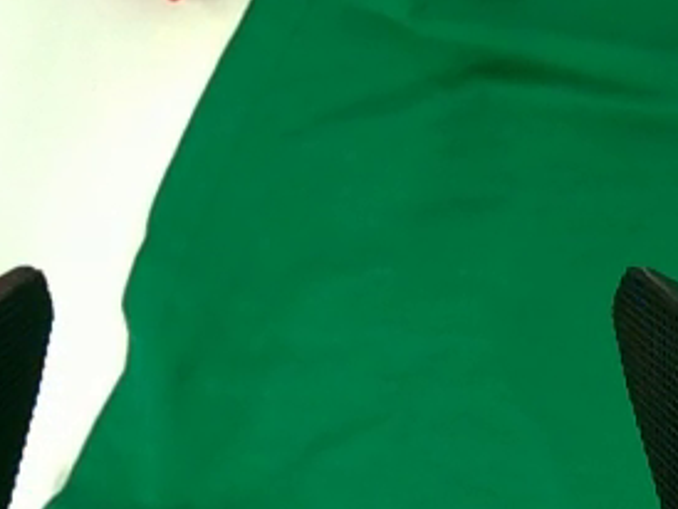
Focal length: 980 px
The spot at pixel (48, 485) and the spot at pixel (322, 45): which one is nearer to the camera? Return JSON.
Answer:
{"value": "spot at pixel (322, 45)"}
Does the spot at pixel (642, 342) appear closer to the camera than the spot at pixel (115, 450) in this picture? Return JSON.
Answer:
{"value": true}
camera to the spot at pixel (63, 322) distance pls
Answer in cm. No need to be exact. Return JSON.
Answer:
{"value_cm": 46}
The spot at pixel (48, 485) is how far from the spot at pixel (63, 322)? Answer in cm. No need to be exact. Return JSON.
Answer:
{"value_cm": 8}
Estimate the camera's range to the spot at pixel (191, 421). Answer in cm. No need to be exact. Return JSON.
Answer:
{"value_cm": 43}
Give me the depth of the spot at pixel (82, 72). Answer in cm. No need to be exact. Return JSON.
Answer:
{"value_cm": 45}
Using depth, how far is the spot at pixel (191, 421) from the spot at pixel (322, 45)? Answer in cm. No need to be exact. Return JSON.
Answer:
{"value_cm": 17}
